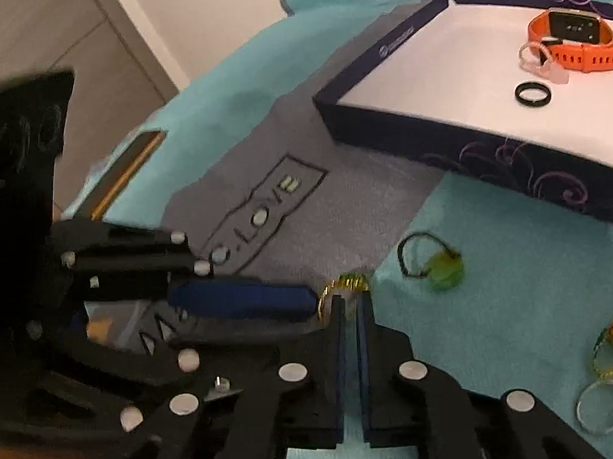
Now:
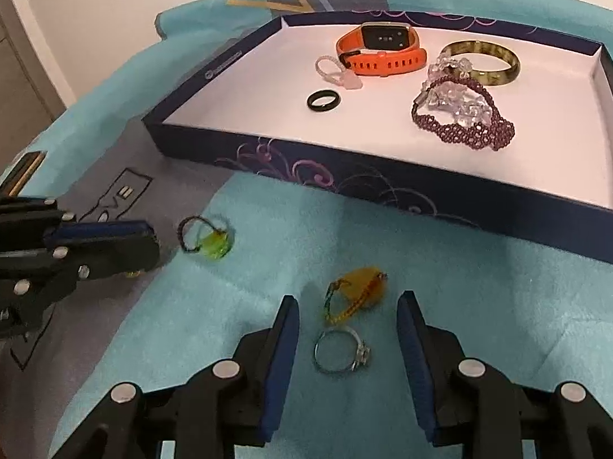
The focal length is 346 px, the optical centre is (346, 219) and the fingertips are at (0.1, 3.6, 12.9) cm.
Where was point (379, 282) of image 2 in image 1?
out of view
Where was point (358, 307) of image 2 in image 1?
out of view
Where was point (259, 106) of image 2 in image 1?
[458, 94]
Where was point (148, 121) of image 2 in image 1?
[319, 99]
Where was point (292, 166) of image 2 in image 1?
[538, 176]
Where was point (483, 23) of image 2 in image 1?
out of view
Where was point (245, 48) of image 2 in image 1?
[416, 25]
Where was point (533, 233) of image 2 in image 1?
out of view
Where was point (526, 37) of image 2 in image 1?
out of view
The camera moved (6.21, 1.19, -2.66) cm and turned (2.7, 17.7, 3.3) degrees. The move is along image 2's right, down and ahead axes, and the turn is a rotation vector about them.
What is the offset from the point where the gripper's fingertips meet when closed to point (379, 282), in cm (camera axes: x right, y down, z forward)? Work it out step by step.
Same point in image 1: out of view, so can't triangulate
Depth ≈ 12.7 cm
Right of the camera = (x − centre x) × depth ÷ focal length = (379 − 346) × 12.7 ÷ 346 = 1.2 cm
Down from the camera = (y − centre y) × depth ÷ focal length = (282 − 219) × 12.7 ÷ 346 = 2.3 cm
From the fingertips = (right, down, depth) − fingertips = (1.2, 2.3, 12.7) − (0.1, 3.6, 12.9) = (1.1, -1.3, -0.2) cm
Between the fingers? maybe
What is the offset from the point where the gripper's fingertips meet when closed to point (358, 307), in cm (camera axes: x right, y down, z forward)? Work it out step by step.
Same point in image 1: out of view, so can't triangulate
Depth ≈ 12.4 cm
Right of the camera = (x − centre x) × depth ÷ focal length = (358 − 346) × 12.4 ÷ 346 = 0.4 cm
Down from the camera = (y − centre y) × depth ÷ focal length = (307 − 219) × 12.4 ÷ 346 = 3.2 cm
From the fingertips = (right, down, depth) − fingertips = (0.4, 3.2, 12.4) − (0.1, 3.6, 12.9) = (0.3, -0.4, -0.5) cm
Between the fingers? yes
